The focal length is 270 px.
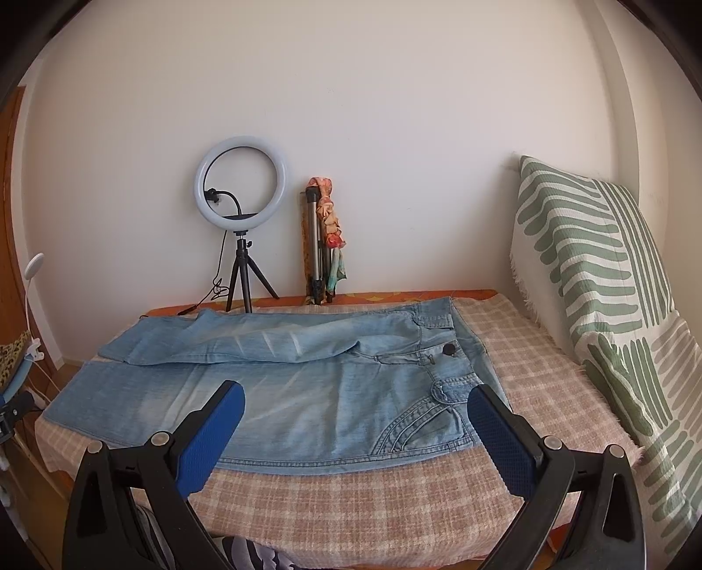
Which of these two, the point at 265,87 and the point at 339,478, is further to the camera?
the point at 265,87

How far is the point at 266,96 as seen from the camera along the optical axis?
529 millimetres

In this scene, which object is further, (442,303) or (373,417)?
(442,303)

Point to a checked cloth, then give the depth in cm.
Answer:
(360, 504), 23.4 cm

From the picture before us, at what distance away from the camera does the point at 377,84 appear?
20.79 inches

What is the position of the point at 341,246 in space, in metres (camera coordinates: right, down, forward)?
(-0.031, -0.139, 0.683)

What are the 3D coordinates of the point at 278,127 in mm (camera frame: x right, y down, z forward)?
(-193, -448, 573)

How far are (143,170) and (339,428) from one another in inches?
35.55

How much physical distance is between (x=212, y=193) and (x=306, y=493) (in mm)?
689

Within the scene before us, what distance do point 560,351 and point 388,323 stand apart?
398 millimetres

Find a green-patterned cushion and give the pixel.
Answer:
(606, 297)

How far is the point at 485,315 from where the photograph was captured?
61.6cm

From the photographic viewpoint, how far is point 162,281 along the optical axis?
0.758 meters

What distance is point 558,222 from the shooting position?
486mm

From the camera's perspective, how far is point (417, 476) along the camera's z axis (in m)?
0.265

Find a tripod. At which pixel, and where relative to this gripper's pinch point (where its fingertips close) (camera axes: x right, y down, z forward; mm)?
[241, 219], offset (-285, -244, 494)

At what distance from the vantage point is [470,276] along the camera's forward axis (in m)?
0.749

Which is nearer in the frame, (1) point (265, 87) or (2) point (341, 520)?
(2) point (341, 520)

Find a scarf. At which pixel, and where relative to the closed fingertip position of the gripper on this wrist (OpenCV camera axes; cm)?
(335, 240), offset (-4.4, -18.5, 52.0)

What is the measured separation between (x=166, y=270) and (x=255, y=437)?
0.708 meters

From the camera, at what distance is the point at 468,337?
19.92 inches
